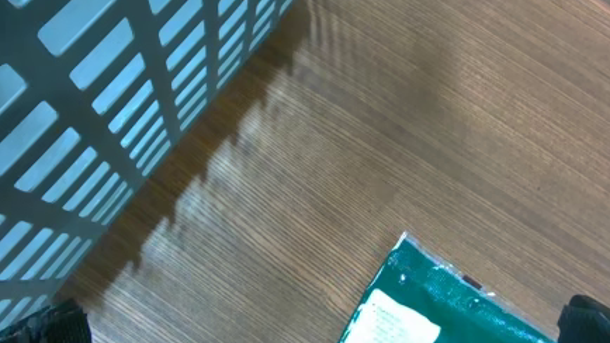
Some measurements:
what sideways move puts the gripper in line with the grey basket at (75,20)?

7.0 centimetres left.

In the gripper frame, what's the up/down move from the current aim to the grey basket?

5.2 centimetres up.

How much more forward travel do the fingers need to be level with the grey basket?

Approx. 6.1 centimetres.

